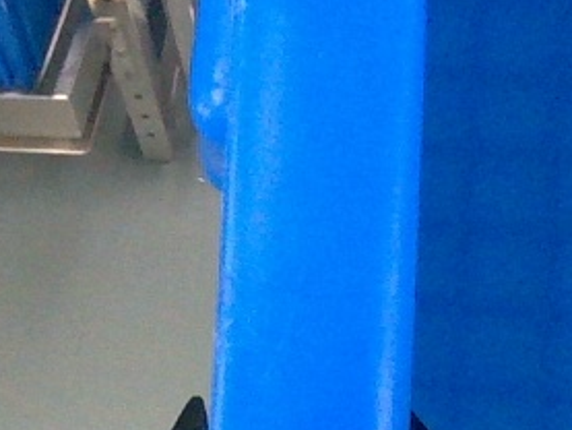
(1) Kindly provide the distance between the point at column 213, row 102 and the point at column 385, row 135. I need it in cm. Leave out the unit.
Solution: 1.6
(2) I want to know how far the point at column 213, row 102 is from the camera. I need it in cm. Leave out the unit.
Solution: 7.5
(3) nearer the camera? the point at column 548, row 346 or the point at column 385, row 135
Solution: point at column 385, row 135
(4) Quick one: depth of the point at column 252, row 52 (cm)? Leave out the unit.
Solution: 7.1
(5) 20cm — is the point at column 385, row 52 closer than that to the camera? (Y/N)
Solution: Y
